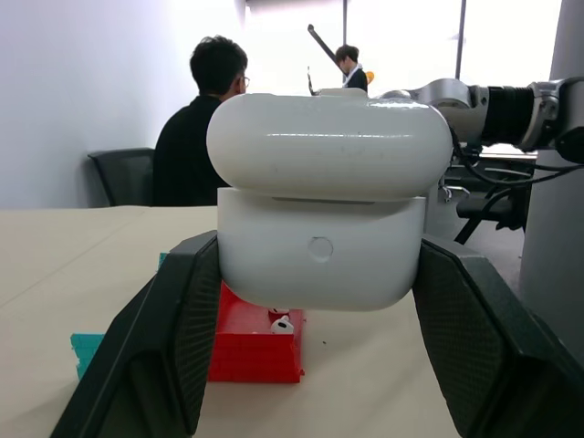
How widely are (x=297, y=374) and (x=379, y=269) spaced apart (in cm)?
15.7

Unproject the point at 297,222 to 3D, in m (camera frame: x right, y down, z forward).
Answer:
(0.001, 0.000, 0.084)

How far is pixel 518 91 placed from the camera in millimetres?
332

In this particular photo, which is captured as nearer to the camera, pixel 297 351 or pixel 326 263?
pixel 326 263

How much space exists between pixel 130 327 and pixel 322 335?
22.5 centimetres

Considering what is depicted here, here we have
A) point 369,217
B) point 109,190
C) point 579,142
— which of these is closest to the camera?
point 369,217

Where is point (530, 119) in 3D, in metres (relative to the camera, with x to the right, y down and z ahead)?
(0.221, -0.095, 0.329)

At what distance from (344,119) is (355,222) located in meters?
0.023

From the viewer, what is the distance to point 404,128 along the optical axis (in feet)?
0.246

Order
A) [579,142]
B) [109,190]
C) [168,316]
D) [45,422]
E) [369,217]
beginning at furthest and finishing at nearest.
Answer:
1. [109,190]
2. [579,142]
3. [45,422]
4. [369,217]
5. [168,316]

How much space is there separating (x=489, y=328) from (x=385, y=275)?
0.027m

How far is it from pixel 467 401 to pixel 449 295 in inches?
0.79

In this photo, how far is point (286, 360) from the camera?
21.8cm

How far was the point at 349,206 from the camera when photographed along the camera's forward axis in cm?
8.4

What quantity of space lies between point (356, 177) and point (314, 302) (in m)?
0.033

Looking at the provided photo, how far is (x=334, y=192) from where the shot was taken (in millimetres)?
78

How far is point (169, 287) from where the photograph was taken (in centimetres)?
6.8

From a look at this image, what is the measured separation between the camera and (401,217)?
8.3 centimetres

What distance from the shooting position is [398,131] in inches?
2.93

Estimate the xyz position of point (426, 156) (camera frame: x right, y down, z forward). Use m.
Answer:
(0.028, -0.014, 0.074)

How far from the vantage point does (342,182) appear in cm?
7.6

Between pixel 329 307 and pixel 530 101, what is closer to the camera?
pixel 329 307

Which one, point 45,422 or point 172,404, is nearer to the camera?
point 172,404
